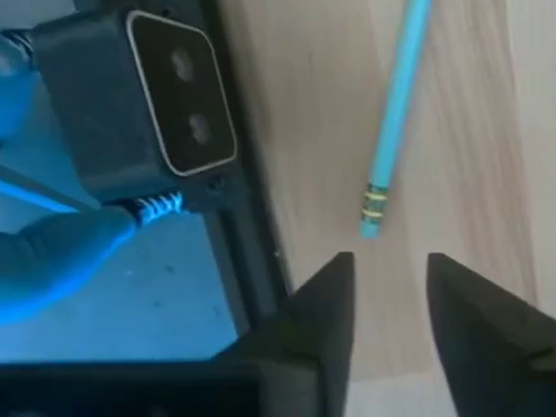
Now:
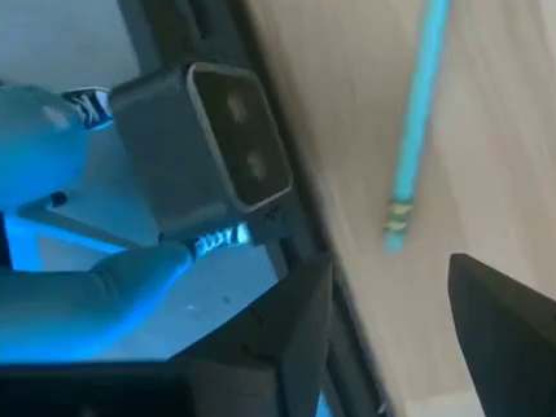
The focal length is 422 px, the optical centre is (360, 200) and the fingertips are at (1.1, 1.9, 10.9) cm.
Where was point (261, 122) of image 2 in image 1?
[210, 84]
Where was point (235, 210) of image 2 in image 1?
[169, 174]
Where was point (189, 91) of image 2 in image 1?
[128, 38]
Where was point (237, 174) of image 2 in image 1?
[171, 135]
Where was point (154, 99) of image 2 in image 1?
[85, 42]
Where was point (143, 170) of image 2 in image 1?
[66, 119]
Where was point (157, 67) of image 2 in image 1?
[93, 8]
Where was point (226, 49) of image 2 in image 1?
[180, 5]
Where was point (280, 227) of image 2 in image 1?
[221, 198]
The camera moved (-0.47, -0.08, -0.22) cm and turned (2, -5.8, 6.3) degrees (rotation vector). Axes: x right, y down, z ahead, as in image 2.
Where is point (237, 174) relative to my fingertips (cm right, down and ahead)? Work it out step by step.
Match in image 1: (171, 135)
Lens distortion: small
With the camera's turn undone = (171, 135) rotated by (-2, 5.8, -6.3) degrees = (216, 170)
Disparity in x = 216 - 237 = -21 px
Pixels from centre = 216 - 360 = -144 px
Depth = (focal length · move right - pixels from centre · move ahead) / disparity = (422 · (-0.47) - (-144) · (-0.22)) / (-21) = (-198.34 - 31.68) / (-21) = -230.02 / (-21) = 11.0 cm
Right of the camera = (x - centre x) · depth / focal length = (237 - 360) · 11.0 / 422 = -3.2 cm
Down from the camera = (y - centre y) · depth / focal length = (174 - 200) · 11.0 / 422 = -0.7 cm
From the fingertips = (right, down, depth) - fingertips = (-3.2, -0.7, 11.0) - (1.1, 1.9, 10.9) = (-4.3, -2.6, 0.1) cm
Would the fingertips close on that exact spot? no
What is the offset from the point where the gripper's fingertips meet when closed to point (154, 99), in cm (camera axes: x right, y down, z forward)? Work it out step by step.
Match in image 1: (85, 42)
Lens distortion: small
With the camera's turn undone = (85, 42) rotated by (-2, 5.8, -6.3) degrees = (131, 94)
Disparity in x = 131 - 154 = -23 px
Pixels from centre = 131 - 360 = -229 px
Depth = (focal length · move right - pixels from centre · move ahead) / disparity = (422 · (-0.47) - (-229) · (-0.22)) / (-23) = (-198.34 - 50.38) / (-23) = -248.72 / (-23) = 10.8 cm
Right of the camera = (x - centre x) · depth / focal length = (154 - 360) · 10.8 / 422 = -5.3 cm
Down from the camera = (y - centre y) · depth / focal length = (99 - 200) · 10.8 / 422 = -2.6 cm
From the fingertips = (right, down, depth) - fingertips = (-5.3, -2.6, 10.8) - (1.1, 1.9, 10.9) = (-6.4, -4.5, -0.1) cm
Would the fingertips close on that exact spot? no
